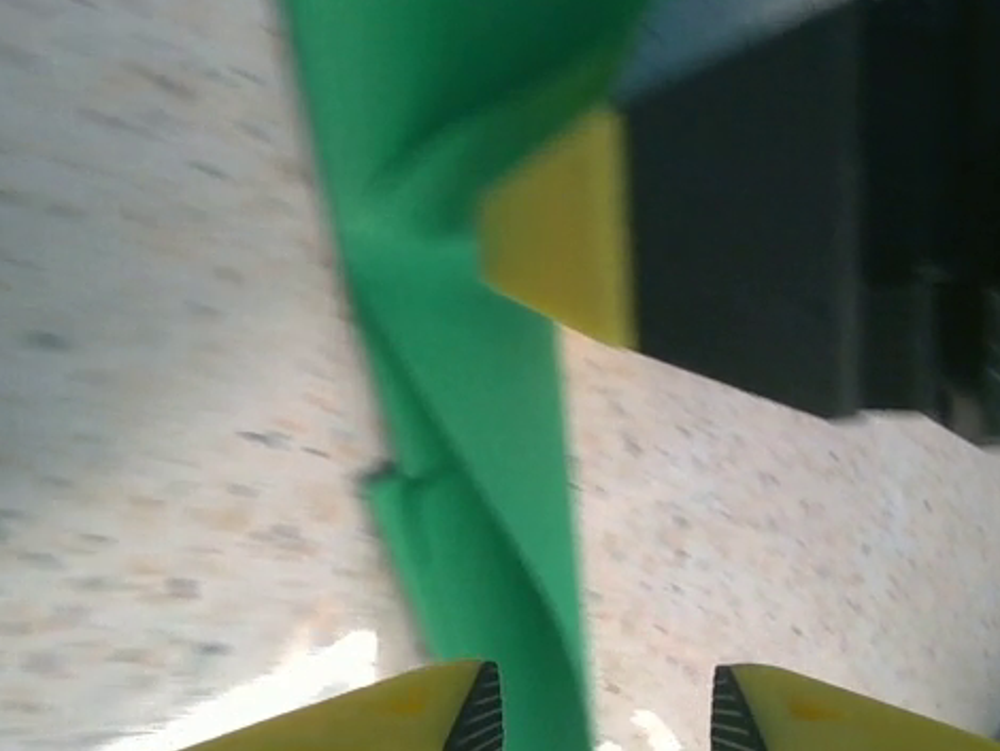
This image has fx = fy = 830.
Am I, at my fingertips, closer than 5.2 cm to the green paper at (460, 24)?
no
